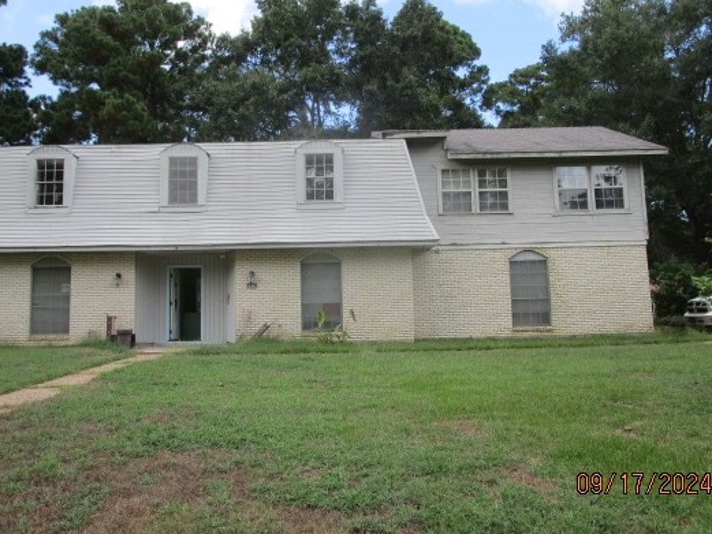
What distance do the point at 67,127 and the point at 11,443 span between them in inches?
993

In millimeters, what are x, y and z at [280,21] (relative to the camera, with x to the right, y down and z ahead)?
(-3662, -11974, 30070)

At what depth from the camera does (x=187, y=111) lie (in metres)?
29.9

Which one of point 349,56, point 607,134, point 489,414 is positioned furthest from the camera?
point 349,56

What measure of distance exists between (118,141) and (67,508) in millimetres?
25242

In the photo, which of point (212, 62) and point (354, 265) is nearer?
point (354, 265)

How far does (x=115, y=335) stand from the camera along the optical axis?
586 inches

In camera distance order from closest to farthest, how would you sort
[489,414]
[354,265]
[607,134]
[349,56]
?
1. [489,414]
2. [354,265]
3. [607,134]
4. [349,56]

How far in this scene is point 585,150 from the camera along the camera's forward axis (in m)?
17.0

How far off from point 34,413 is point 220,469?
280cm

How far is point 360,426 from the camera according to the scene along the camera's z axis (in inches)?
217

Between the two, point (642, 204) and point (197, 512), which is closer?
point (197, 512)

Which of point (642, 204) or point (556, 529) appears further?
point (642, 204)

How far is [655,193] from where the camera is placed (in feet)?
74.6

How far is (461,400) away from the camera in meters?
6.64

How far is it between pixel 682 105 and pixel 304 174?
16941 millimetres

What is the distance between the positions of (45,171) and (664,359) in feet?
48.3

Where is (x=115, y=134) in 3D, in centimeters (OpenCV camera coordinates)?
(-1038, -572, 2652)

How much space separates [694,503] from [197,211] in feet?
45.0

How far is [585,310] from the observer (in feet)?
55.9

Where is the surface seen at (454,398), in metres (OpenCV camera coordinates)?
(1.05, 1.40, 6.82)

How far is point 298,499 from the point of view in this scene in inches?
154

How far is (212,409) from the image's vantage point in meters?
6.36
